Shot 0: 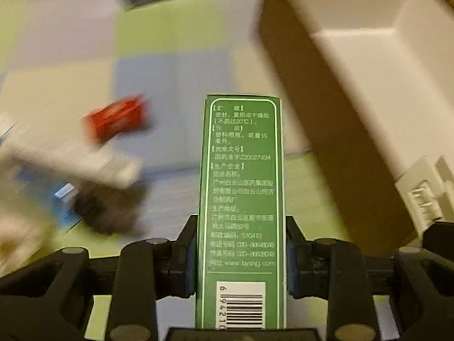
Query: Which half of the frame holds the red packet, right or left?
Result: left
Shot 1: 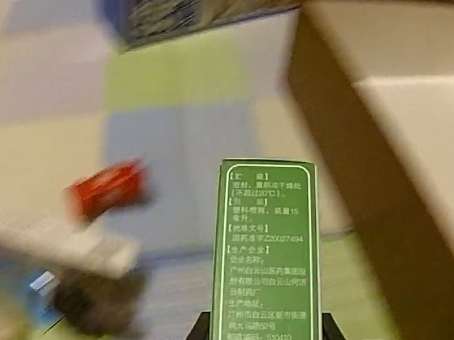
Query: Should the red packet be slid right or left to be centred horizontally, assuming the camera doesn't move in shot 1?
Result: right
